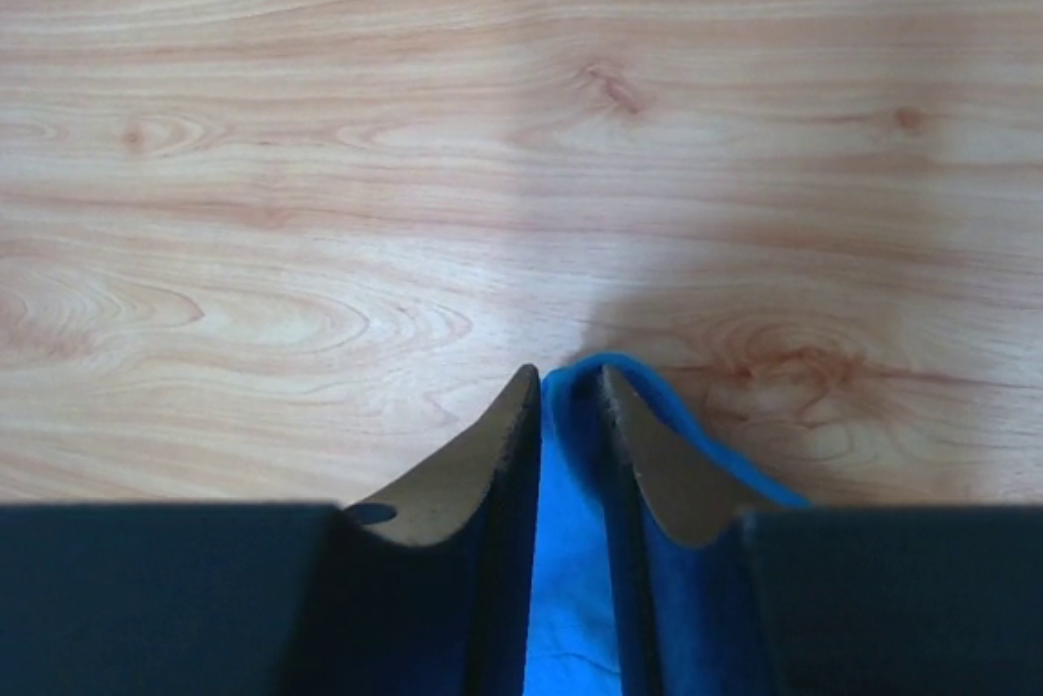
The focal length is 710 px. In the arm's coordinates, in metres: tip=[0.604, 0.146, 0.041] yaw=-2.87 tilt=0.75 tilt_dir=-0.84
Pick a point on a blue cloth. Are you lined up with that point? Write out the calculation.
Blue cloth: at (572, 653)
Spot straight below the gripper: (587, 371)
Offset right in the picture ≈ -0.004 m
Offset up in the picture ≈ -0.073 m
Picture right, in the arm's axes = (cos(yaw), sin(yaw)) = (cos(-2.87), sin(-2.87)) = (-0.963, -0.268)
Picture up, in the arm's axes = (-sin(yaw), cos(yaw)) = (0.268, -0.963)
Move = offset right × picture right + offset up × picture up = -0.004 × (-0.963, -0.268) + (-0.073) × (0.268, -0.963) = (-0.016, 0.071) m
New position = tip + move = (0.604, 0.146) + (-0.016, 0.071) = (0.588, 0.217) m
Length of the move = √((-0.016)² + 0.071²) = 0.073 m
Lined up (within 0.02 m)? 0.073 ≥ 0.02, so no
